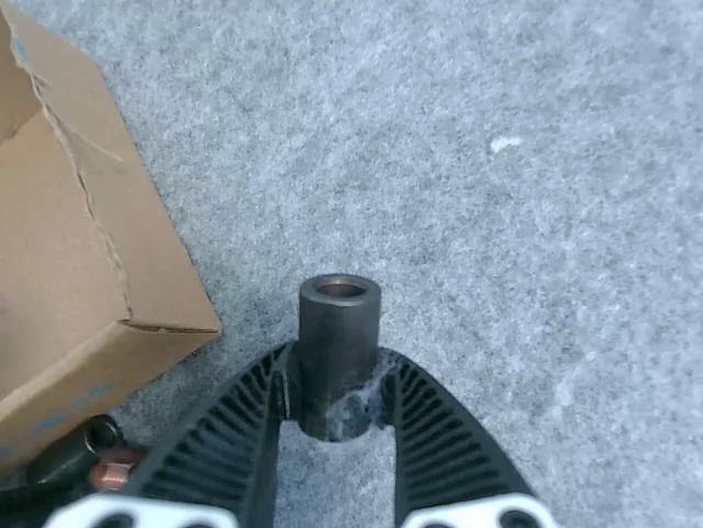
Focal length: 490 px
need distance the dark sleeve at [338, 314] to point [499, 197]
0.091 meters
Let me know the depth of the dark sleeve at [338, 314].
0.105 meters
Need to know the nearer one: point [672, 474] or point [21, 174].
point [672, 474]
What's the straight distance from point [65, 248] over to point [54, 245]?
0.007 meters
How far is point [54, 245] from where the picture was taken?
0.225 meters
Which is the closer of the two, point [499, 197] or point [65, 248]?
point [499, 197]
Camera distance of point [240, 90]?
0.210 meters
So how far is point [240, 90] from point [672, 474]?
0.207 meters
